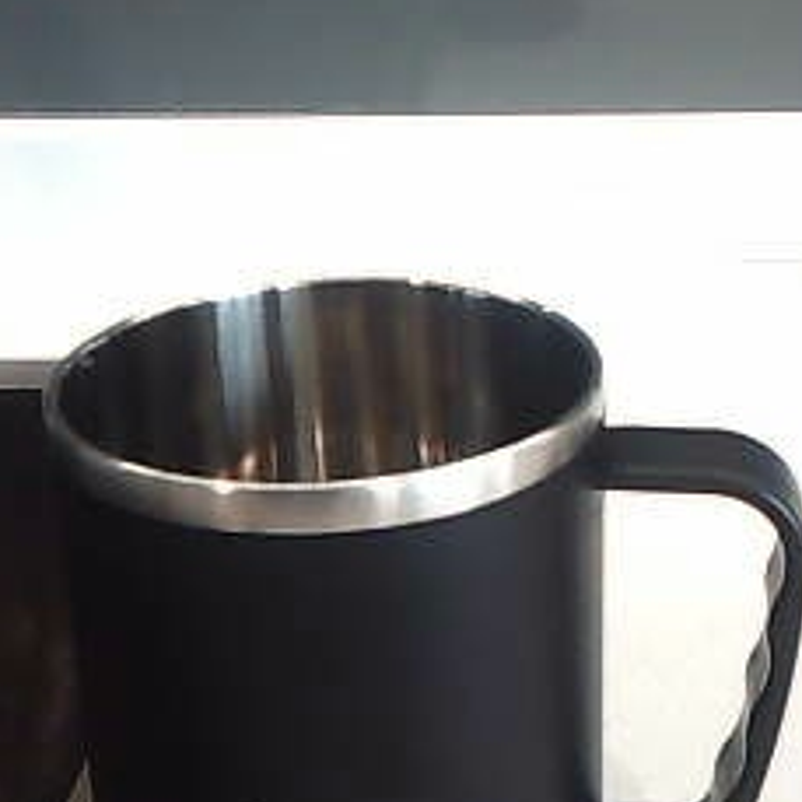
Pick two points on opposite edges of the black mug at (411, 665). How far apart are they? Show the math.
True size: about 10.6 cm
Endpoints: (85, 705), (801, 618)
Apparent size = sqrt((801 - 85)^2 + (705 - 618)^2) = 721 px
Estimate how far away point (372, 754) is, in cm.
21.8
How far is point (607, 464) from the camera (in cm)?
23.6
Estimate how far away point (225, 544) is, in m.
0.206
